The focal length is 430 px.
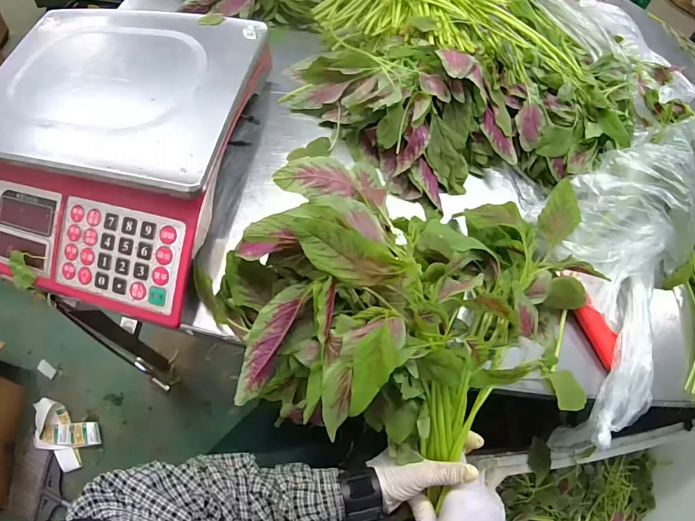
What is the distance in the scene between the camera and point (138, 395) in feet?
3.53

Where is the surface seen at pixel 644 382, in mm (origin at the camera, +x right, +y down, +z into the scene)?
(341, 140, 389)

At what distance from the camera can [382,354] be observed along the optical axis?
281 mm

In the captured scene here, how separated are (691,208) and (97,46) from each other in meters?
0.67

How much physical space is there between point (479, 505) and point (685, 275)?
1.411ft

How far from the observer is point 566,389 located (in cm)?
38.7

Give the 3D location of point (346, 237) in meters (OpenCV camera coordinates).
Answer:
(-0.001, -0.016, 0.302)

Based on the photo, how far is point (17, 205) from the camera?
308mm

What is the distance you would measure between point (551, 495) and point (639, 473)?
1.176ft

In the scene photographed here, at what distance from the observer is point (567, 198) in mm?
428

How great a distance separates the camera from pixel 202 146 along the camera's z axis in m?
0.32

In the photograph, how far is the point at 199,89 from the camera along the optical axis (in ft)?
1.16

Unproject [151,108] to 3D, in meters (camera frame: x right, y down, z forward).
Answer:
(-0.175, -0.136, 0.339)

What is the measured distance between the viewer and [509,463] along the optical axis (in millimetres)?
537

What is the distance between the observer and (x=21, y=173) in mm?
304

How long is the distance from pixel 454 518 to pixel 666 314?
15.63 inches

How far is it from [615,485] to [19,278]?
1114 mm

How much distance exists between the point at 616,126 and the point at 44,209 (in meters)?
0.63
